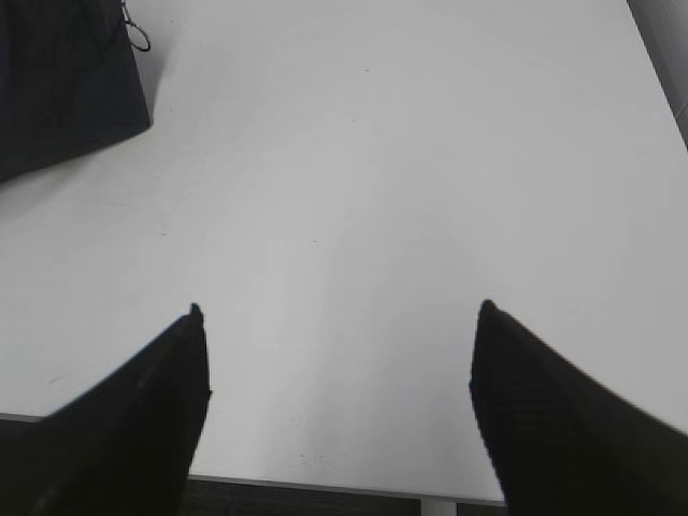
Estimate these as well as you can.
Q1. What's the distance to the point at (254, 119) from the camera position?
A1. About 481 millimetres

Q2. Quick one: depth of the point at (553, 141)?
A2. About 478 millimetres

Q3. Out of the point at (497, 415) and the point at (297, 362), which is closer in?
A3. The point at (497, 415)

Q4. Does the point at (260, 81) appear deeper in the image than the point at (196, 470)? Answer yes or no.
A4. Yes

Q5. How far is the point at (280, 101) from where the picture was taken?
A5. About 497 millimetres

Q6. Report the point-to-point distance between the point at (260, 81) and the point at (280, 101).
A6. About 35 millimetres

